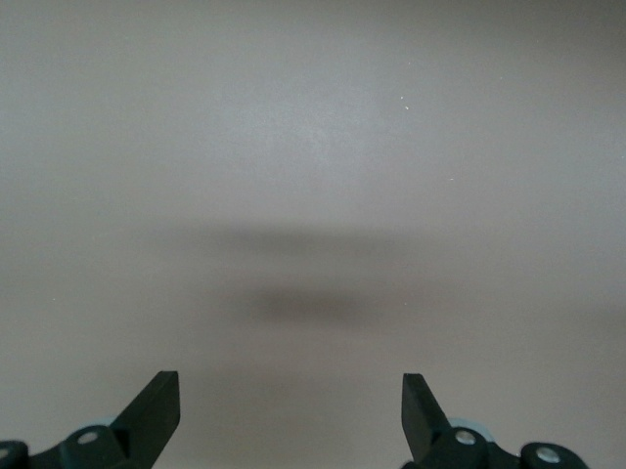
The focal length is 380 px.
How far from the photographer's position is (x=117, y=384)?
0.483 m

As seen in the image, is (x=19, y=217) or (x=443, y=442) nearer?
(x=443, y=442)

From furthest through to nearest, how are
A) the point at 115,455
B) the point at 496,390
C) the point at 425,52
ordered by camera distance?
1. the point at 496,390
2. the point at 425,52
3. the point at 115,455

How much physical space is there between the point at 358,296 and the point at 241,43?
1.056 ft

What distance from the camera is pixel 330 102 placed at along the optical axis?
0.430 m

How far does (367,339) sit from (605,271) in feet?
1.002

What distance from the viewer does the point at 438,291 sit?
46.8 cm

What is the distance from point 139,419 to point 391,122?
400 mm

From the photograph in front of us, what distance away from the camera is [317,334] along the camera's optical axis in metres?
0.474

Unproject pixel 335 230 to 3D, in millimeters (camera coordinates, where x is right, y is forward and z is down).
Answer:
(23, 454, -11)

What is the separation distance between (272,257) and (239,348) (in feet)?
0.408

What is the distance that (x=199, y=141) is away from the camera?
0.434 meters

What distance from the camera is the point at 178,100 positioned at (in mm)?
428

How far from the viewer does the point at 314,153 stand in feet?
1.440

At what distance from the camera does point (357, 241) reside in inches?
17.99

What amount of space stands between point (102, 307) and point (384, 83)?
0.431 meters

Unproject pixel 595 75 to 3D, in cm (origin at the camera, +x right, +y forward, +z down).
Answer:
(31.7, 42.9, -18.6)

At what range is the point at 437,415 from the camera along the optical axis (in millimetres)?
109

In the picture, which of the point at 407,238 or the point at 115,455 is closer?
the point at 115,455

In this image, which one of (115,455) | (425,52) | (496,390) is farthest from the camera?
(496,390)

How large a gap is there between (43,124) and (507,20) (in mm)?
536

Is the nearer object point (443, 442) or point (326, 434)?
point (443, 442)

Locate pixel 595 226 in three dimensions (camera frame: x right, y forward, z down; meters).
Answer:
(0.338, 0.455, -0.016)
